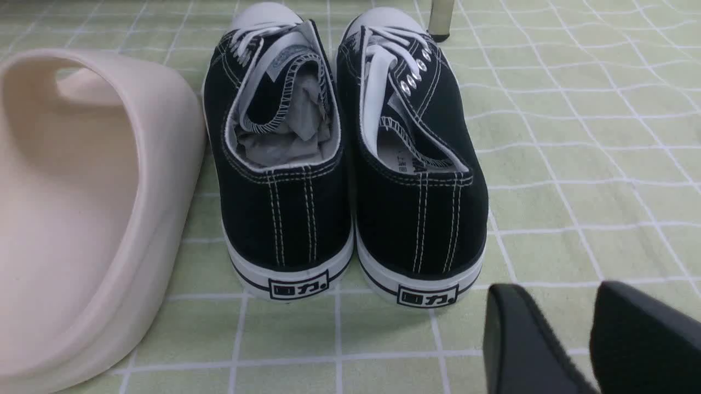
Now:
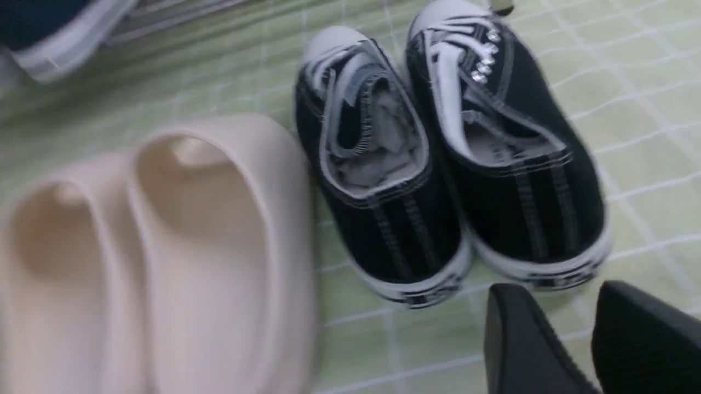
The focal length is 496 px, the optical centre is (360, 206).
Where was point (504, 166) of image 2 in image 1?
[410, 174]
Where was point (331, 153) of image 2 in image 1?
[237, 123]
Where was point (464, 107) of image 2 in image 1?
[384, 113]
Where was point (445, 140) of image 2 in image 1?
[359, 137]
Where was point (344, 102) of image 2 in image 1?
[265, 75]
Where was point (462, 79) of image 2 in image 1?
[390, 84]
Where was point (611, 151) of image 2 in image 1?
[501, 190]
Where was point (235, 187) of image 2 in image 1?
[114, 130]
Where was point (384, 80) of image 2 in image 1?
[314, 63]
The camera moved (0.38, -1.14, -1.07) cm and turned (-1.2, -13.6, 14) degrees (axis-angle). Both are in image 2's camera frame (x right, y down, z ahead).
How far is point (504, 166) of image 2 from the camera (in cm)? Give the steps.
Same point in image 1: (410, 174)
Lens distortion: small
With the camera's turn undone = (410, 174) rotated by (1.2, 13.6, -14) degrees = (522, 135)
Disparity in y = 135 - 166 = -31 px
Pixels from centre = 135 - 206 = -71 px
Depth = (focal length × move down - pixels from centre × move ahead) / disparity = (496 × (-1.14) - (-71) × (-1.07)) / (-31) = (-565.44 - 75.97) / (-31) = -641.41 / (-31) = 20.7 cm
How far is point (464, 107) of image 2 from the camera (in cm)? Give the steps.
Same point in image 1: (384, 113)
Lens distortion: small
With the camera's turn undone = (384, 113) rotated by (1.2, 13.6, -14) degrees = (479, 81)
Disparity in y = 81 - 107 = -26 px
Pixels from centre = 81 - 206 = -125 px
Depth = (focal length × move down - pixels from centre × move ahead) / disparity = (496 × (-1.14) - (-125) × (-1.07)) / (-26) = (-565.44 - 133.75) / (-26) = -699.19 / (-26) = 26.9 cm
